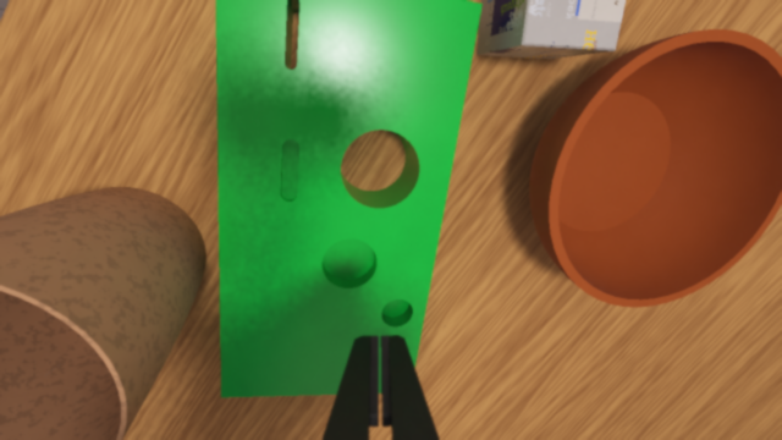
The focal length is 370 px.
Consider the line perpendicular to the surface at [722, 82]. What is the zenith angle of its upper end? about 69°
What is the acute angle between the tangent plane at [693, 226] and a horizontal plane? about 67°
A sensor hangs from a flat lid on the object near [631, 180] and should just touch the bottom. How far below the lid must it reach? about 5.0 cm
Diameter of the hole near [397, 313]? about 1.8 cm
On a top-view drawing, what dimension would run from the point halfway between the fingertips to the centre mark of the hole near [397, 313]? about 5.1 cm
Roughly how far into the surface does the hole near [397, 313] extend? about 1.0 cm
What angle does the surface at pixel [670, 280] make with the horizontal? about 83°
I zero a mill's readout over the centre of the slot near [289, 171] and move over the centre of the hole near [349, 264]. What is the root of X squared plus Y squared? about 5.6 cm
